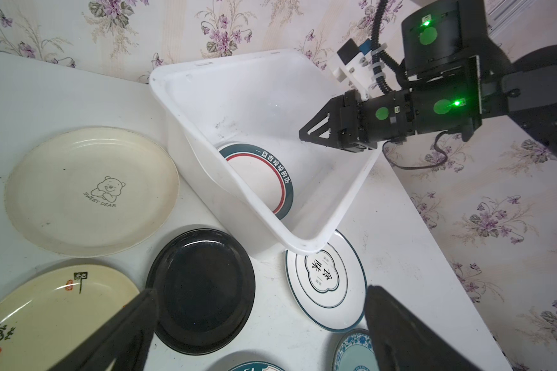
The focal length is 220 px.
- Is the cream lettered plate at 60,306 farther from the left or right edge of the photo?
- Right.
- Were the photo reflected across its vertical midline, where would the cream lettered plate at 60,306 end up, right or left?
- Right.
